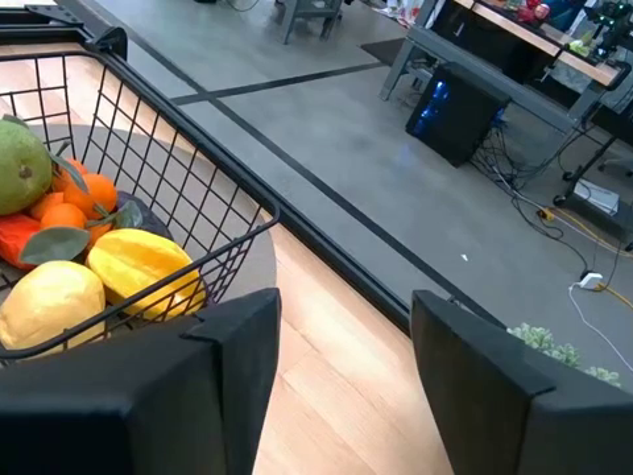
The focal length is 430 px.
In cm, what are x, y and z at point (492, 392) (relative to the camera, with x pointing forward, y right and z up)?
(7.1, 2.9, -2.6)

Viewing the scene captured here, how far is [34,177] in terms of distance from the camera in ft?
1.173

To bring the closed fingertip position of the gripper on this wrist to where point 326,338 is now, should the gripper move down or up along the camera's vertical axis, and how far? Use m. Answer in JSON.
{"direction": "down", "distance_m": 0.081}

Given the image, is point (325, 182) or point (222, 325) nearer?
point (222, 325)

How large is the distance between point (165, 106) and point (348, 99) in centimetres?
228.7

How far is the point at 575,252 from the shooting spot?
234.1 cm

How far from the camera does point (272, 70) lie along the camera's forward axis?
265.5 centimetres

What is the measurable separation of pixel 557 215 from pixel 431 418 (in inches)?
100.56

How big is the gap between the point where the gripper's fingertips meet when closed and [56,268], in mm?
272

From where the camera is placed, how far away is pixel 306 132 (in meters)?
2.250

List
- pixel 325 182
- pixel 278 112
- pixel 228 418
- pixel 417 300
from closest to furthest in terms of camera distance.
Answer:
pixel 228 418 < pixel 417 300 < pixel 325 182 < pixel 278 112

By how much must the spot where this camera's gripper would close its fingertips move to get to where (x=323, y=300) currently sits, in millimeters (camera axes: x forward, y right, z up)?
(346, -2, -48)

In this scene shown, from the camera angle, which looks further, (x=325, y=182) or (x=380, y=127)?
(x=380, y=127)

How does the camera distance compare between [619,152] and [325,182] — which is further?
[619,152]

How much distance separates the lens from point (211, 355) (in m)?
0.063

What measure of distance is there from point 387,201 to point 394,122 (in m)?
0.895

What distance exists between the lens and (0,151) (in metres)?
0.337

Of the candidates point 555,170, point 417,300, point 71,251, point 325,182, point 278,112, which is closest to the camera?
point 417,300

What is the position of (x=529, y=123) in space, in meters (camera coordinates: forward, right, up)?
(2.921, 1.459, 0.781)

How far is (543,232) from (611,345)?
710mm

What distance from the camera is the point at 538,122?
2946 millimetres

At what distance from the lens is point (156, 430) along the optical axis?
38 millimetres

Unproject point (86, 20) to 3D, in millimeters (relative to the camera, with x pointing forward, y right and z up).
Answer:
(683, -372, 351)

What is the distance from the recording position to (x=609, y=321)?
199.1 cm

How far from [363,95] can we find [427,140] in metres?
0.581

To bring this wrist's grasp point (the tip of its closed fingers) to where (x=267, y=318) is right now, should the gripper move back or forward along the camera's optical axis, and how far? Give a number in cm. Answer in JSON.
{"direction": "back", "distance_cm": 1.9}

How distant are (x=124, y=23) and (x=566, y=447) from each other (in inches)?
115.03
